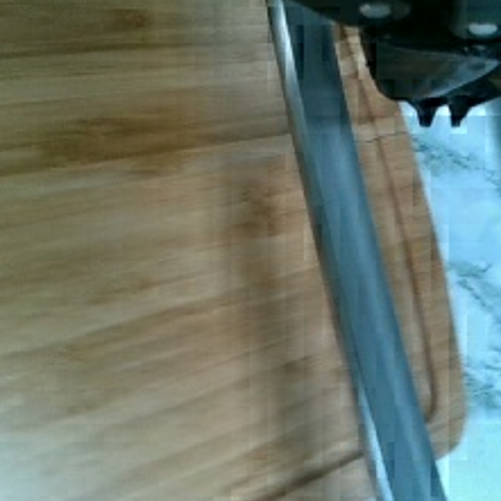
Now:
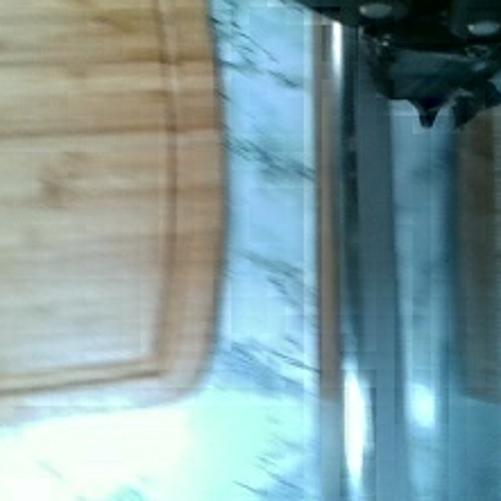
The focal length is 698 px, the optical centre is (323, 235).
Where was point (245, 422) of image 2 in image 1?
[487, 448]
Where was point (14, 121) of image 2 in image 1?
[194, 124]
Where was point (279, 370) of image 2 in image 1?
[499, 380]
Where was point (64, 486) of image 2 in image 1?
out of view
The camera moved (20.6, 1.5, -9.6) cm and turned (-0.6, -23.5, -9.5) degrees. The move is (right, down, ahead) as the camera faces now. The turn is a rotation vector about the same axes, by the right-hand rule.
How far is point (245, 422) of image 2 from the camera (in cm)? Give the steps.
Match in image 1: (487, 448)
Lens distortion: small
With the camera's turn undone = (487, 448) rotated by (0.6, 23.5, 9.5) degrees = (791, 537)
Shift in x = 791 - 245 = 546 px
Pixels from centre = 791 - 323 = 468 px
Depth = (focal length * move right - pixels from centre * move ahead) / shift = (698 * 20.6 - 468 * (-9.6)) / 546 = (14378.8 - (-4492.8)) / 546 = 18871.6 / 546 = 34.6 cm
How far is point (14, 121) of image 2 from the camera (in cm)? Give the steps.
Match in image 1: (194, 124)
Lens distortion: small
With the camera's turn undone = (194, 124) rotated by (0.6, 23.5, 9.5) degrees = (505, 119)
Shift in x = 505 - 14 = 491 px
Pixels from centre = 505 - 323 = 182 px
Depth = (focal length * move right - pixels from centre * move ahead) / shift = (698 * 20.6 - 182 * (-9.6)) / 491 = (14378.8 - (-1747.2)) / 491 = 16126 / 491 = 32.8 cm
